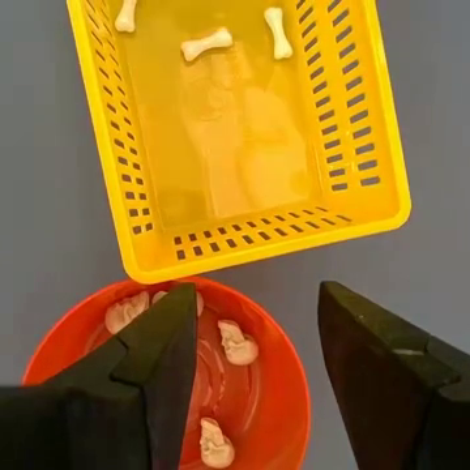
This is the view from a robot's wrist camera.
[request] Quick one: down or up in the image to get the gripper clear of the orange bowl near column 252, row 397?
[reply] up
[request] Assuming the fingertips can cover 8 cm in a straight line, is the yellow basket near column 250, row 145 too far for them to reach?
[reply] Yes.
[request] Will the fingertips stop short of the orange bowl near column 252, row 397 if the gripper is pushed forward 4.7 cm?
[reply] Yes.
